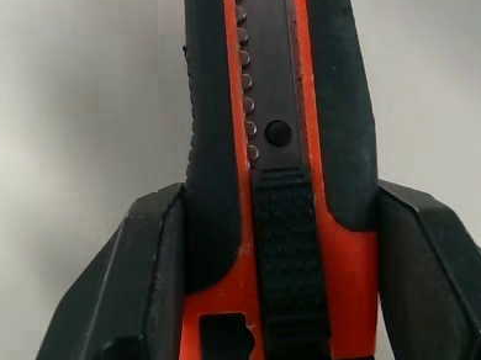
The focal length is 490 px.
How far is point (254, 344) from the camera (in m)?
0.086
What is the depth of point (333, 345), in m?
0.086
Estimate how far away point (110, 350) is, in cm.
6.1
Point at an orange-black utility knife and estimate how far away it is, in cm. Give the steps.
Position in the image: (279, 319)
Opposite edges: (189, 164), (375, 165)
Size in the image = sqrt((375 - 189)^2 + (165 - 164)^2) = 186 px
Actual size ≈ 3.4 cm
Depth = focal length * actual size / size in the image = 490 * 3.4 / 186 = 9.0 cm
